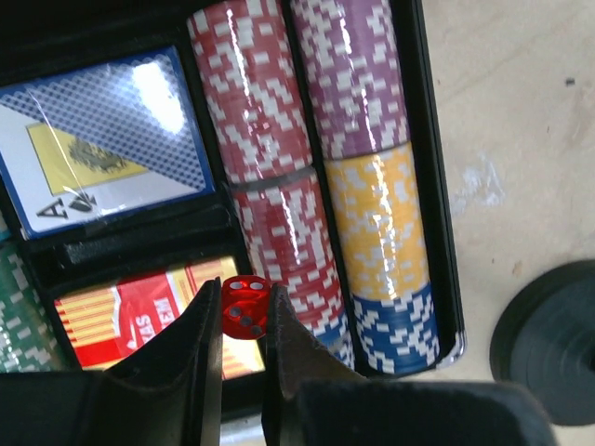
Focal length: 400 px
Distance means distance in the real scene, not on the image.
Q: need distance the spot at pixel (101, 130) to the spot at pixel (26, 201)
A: That's roughly 4.8 cm.
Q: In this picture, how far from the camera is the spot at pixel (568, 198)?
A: The depth is 23.9 cm.
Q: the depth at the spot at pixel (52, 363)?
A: Looks like 18.4 cm.
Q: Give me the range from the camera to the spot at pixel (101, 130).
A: Its depth is about 16.8 cm.
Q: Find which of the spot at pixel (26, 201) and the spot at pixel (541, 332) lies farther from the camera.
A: The spot at pixel (541, 332) lies farther out.
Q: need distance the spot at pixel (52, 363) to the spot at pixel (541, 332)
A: I'd say 26.6 cm.
